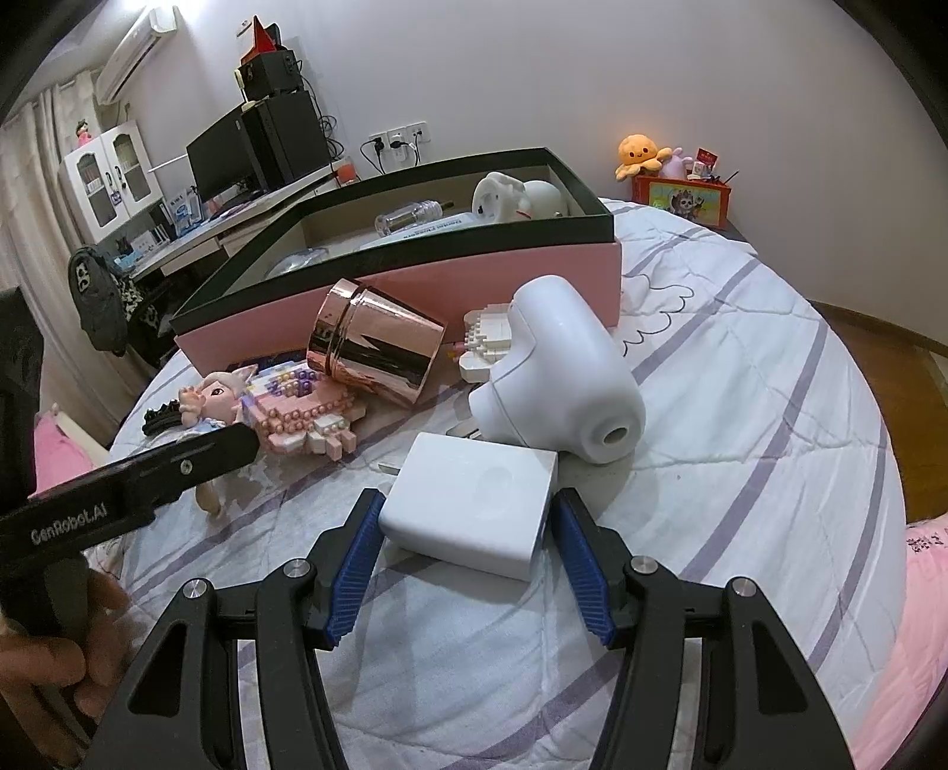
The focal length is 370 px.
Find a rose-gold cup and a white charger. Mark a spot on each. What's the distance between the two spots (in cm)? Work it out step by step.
Rose-gold cup: at (374, 350), depth ≈ 14.3 cm
White charger: at (474, 510), depth ≈ 10.3 cm
Difference in the image plane ≈ 6.6 cm
Depth difference = 14.3 - 10.3 = 4.0 cm
Distance = √(difference in the image plane² + depth difference²) = √(6.6² + 4.0²) = 7.7 cm
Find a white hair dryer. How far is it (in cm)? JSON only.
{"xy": [557, 379], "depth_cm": 10.4}
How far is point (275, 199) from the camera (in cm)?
92.4
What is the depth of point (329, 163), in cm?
115.6
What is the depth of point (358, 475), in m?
0.144
